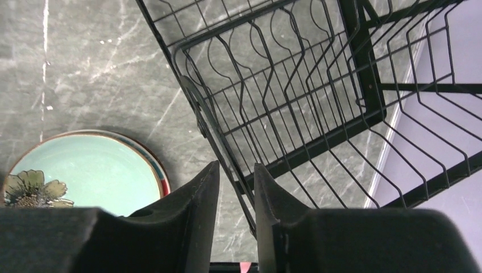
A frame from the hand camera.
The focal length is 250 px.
For a narrow frame that holds only half the photo, right or left, which half should go in so the part of the pale green plate at (x=106, y=173) is excluded? right
Would a gripper starting at the left edge of the image have more or less risk of hitting the pale green plate at (x=106, y=173) than one at the right edge? more
